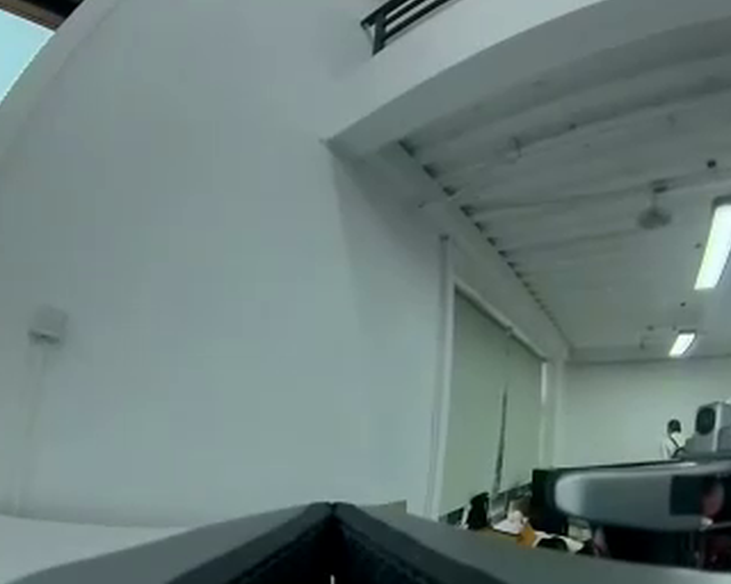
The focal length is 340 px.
Can you tell how far the point at (544,350) is from the camera? Report lengths in centimeters. Number only. 452.1
Can you tell how far the point at (238,427) is from the camera? Report lengths in centimeters. Number only. 100.3
Can you tell how far the point at (199,293) is from the camera? Report lengths in centimeters. Number only. 99.9
Can you tell how far the point at (412,407) is from the camera? Report lengths in centimeters. Number only. 175.5
Can you tell how far the point at (117,299) is from the camera? Report lengths in centimeters. Number only. 80.6
Can you tell how far the point at (503,384) is from the camera? Report lengths in centimeters. Number only. 339.7
What's the distance to the point at (53,475) from the camera position? Report lengths in centimeters. Number only. 57.5
